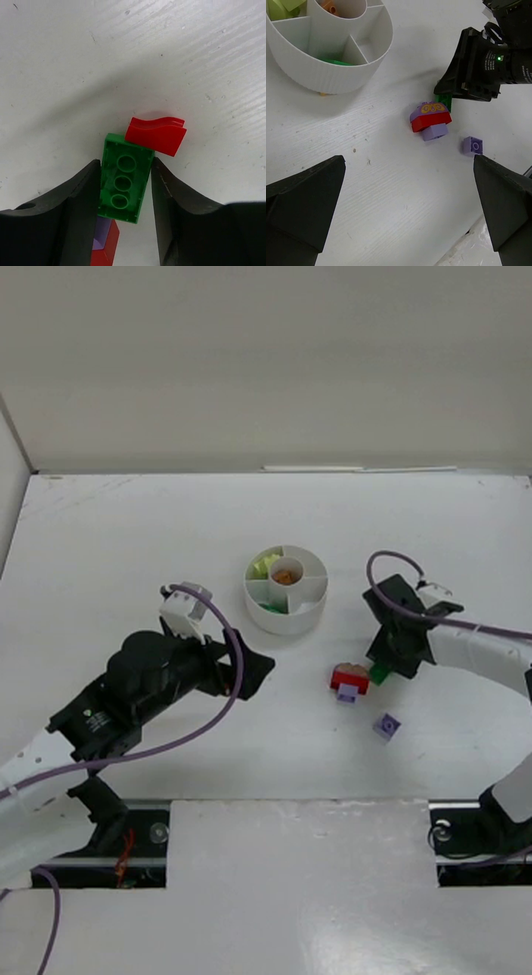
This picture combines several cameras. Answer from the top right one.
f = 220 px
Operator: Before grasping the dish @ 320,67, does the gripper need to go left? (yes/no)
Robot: yes
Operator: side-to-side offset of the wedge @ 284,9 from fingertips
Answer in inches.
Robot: 5.9 to the left
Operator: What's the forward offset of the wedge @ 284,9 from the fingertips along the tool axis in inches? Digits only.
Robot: 7.8
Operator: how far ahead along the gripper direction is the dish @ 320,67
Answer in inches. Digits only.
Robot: 5.0
